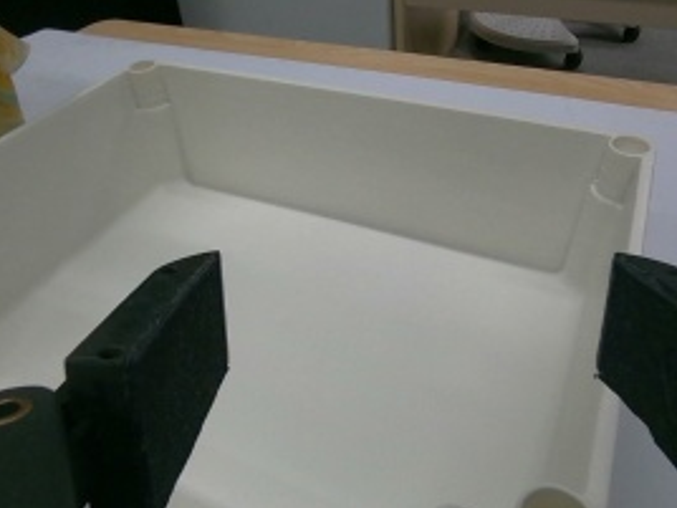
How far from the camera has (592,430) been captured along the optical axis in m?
0.141

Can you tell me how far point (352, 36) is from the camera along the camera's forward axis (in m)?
1.591

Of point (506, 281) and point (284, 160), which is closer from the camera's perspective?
point (506, 281)

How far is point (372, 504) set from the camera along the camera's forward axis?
204mm

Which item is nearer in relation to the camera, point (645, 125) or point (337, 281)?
point (337, 281)

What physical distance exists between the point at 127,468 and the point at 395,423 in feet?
0.559

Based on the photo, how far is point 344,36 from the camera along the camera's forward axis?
1601mm

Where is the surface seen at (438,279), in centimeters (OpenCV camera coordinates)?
(5.3, 1.3, 29.1)

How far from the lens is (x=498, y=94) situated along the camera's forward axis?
44.5cm

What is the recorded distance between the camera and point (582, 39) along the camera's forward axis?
6.539 feet

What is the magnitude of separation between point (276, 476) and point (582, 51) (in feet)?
6.833

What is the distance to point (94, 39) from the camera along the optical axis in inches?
24.22

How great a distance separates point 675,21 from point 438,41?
78.8 centimetres

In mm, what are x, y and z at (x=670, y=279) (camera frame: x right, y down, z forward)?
(53, 4, 85)

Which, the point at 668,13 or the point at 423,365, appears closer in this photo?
the point at 423,365

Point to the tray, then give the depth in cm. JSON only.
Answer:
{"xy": [387, 175], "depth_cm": 30.4}

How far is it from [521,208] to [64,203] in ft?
0.818

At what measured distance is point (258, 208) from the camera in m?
0.351
